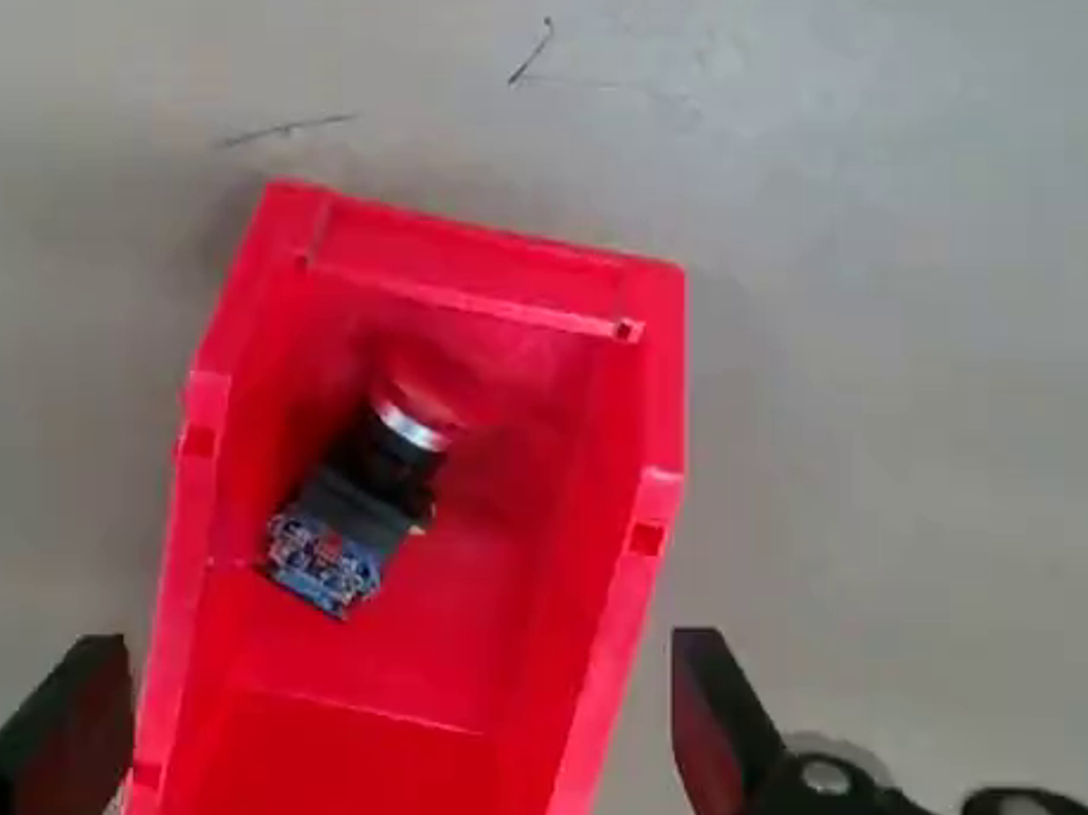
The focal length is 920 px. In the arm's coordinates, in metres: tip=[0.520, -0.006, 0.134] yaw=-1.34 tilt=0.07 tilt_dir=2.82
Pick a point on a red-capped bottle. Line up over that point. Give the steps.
Red-capped bottle: pixel (357, 485)
Spot straight below the gripper: (444, 441)
Offset right in the picture ≈ -0.024 m
Offset up in the picture ≈ -0.012 m
Picture right, in the arm's axes = (cos(yaw), sin(yaw)) = (cos(-1.34), sin(-1.34)) = (0.229, -0.973)
Picture up, in the arm's axes = (-sin(yaw), cos(yaw)) = (0.973, 0.229)
Move = offset right × picture right + offset up × picture up = -0.024 × (0.229, -0.973) + (-0.012) × (0.973, 0.229) = (-0.017, 0.021) m
New position = tip + move = (0.520, -0.006) + (-0.017, 0.021) = (0.503, 0.015) m
Distance to move = √((-0.017)² + 0.021²) = 0.027 m
Lined up to begin with (within 0.02 m)? 0.027 ≥ 0.02, so no
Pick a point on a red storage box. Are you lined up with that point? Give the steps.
Red storage box: pixel (412, 552)
Spot straight below the gripper: (444, 441)
Offset right in the picture ≈ -0.012 m
Offset up in the picture ≈ -0.041 m
Picture right, in the arm's axes = (cos(yaw), sin(yaw)) = (cos(-1.34), sin(-1.34)) = (0.229, -0.973)
Picture up, in the arm's axes = (-sin(yaw), cos(yaw)) = (0.973, 0.229)
Move = offset right × picture right + offset up × picture up = -0.012 × (0.229, -0.973) + (-0.041) × (0.973, 0.229) = (-0.043, 0.002) m
New position = tip + move = (0.520, -0.006) + (-0.043, 0.002) = (0.477, -0.004) m
Distance to move = √((-0.043)² + 0.002²) = 0.043 m
Lined up (within 0.02 m)? 0.043 ≥ 0.02, so no
